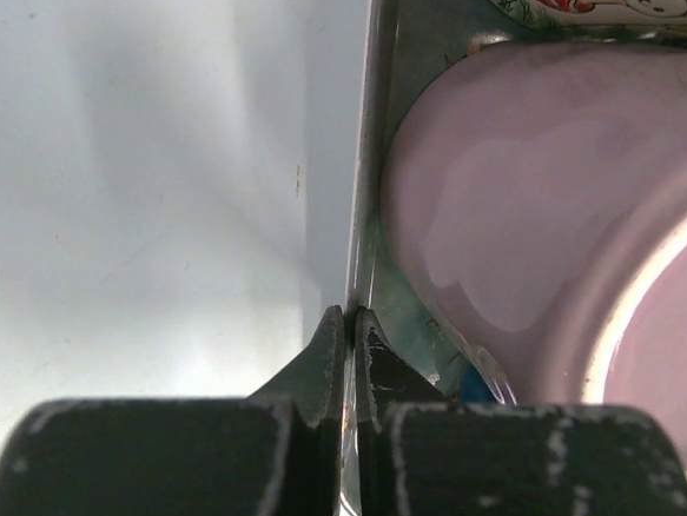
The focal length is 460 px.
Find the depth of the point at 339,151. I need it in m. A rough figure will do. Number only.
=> 0.14
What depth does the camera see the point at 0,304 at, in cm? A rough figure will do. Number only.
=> 14
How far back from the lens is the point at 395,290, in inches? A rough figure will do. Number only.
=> 6
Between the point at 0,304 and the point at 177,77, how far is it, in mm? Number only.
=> 85
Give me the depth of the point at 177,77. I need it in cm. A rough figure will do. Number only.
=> 12
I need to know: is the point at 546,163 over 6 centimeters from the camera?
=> Yep
